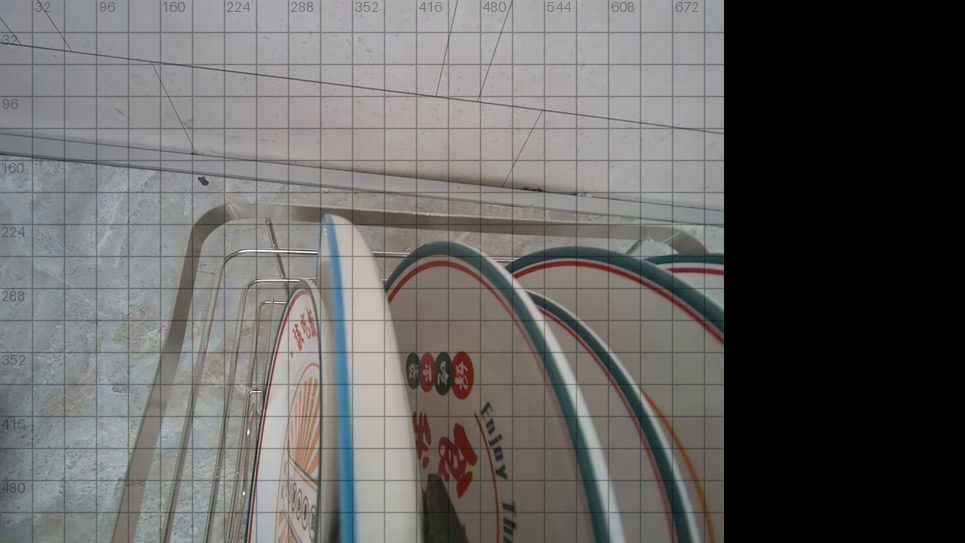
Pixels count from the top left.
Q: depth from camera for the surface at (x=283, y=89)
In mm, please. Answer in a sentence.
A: I'd say 319 millimeters.
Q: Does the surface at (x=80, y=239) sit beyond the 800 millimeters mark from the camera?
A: no
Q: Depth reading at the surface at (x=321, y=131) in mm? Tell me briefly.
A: Close to 350 millimeters.
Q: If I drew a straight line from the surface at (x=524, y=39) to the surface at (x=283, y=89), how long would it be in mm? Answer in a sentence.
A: That's roughly 199 millimeters.
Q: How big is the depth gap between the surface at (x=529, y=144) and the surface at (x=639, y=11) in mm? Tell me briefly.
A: Around 97 millimeters, I think.
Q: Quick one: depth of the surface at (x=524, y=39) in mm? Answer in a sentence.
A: Its depth is about 263 millimeters.
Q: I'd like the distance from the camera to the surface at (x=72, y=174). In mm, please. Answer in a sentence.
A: That's 347 millimeters.
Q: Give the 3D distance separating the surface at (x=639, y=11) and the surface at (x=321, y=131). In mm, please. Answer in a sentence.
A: It's about 263 millimeters.
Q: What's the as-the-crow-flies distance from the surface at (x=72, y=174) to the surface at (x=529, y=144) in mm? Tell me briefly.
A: approx 432 millimeters
